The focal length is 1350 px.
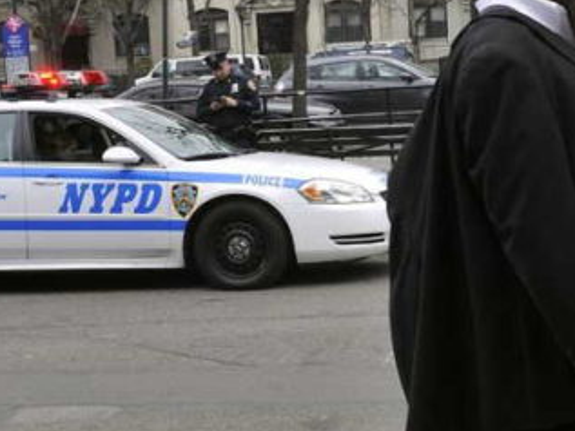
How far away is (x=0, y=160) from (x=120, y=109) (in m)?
0.92

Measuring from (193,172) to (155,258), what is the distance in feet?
2.20

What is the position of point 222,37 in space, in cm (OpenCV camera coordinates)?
(-319, -880, 6700)

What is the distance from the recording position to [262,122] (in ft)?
56.0

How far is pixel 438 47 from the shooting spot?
6405cm

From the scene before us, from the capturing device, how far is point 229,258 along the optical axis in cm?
950

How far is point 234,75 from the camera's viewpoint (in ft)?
48.2

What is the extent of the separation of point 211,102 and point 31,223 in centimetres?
520

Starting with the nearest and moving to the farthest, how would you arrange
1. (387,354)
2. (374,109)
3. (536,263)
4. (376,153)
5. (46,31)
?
1. (536,263)
2. (387,354)
3. (376,153)
4. (374,109)
5. (46,31)

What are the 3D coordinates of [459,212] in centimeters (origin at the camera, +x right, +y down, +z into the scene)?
(33, -1, 260)

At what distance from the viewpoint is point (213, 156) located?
9.92 m

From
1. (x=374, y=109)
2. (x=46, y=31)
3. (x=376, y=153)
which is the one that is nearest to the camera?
(x=376, y=153)

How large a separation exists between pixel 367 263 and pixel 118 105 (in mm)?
2242

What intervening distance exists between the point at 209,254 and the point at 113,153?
970 millimetres

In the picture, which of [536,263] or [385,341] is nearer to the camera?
[536,263]

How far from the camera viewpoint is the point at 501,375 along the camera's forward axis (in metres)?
2.56

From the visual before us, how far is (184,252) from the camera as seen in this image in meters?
9.57

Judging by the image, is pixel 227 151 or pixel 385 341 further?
pixel 227 151

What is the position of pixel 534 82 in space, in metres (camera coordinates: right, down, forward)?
(0.46, -0.25, 2.50)

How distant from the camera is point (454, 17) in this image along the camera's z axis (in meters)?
63.3

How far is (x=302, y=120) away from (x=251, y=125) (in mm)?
1843

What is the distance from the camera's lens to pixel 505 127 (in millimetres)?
2477

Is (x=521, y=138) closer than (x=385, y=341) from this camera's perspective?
Yes
